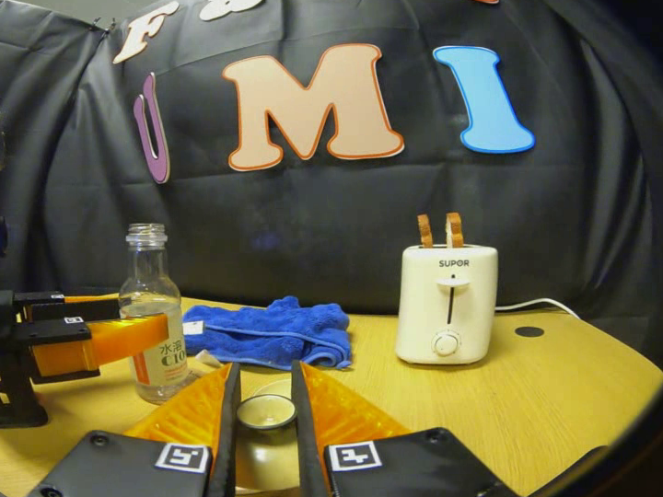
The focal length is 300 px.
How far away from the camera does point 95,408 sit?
0.184 meters

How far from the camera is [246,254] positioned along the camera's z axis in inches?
24.96

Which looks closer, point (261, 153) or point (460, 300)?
point (460, 300)

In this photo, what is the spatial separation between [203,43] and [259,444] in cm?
91.5

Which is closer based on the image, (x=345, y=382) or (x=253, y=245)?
(x=345, y=382)

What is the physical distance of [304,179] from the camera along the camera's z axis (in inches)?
22.97

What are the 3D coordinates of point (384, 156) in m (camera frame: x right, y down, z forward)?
(0.109, -0.199, 0.548)

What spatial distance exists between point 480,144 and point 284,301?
51.4 centimetres

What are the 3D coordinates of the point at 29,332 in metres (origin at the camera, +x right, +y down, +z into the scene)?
(-0.165, 0.059, 0.093)

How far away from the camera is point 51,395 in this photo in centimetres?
17.1

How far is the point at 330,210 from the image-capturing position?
1.917 ft

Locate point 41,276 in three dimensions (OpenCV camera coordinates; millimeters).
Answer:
(-1018, 134, 672)

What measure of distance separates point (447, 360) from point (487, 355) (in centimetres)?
8.3

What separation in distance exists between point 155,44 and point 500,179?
1001 mm

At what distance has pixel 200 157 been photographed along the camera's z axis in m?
0.610

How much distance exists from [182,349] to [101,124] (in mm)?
843

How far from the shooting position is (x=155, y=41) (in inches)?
22.16

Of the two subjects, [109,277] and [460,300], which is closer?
[460,300]

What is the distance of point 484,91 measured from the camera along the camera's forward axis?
47.7 centimetres

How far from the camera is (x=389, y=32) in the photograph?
500 millimetres

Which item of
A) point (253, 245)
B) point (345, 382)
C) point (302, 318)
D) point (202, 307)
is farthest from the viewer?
point (253, 245)

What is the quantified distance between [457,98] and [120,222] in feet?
2.867

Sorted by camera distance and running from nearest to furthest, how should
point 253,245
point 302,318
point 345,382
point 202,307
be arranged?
point 345,382 < point 302,318 < point 202,307 < point 253,245
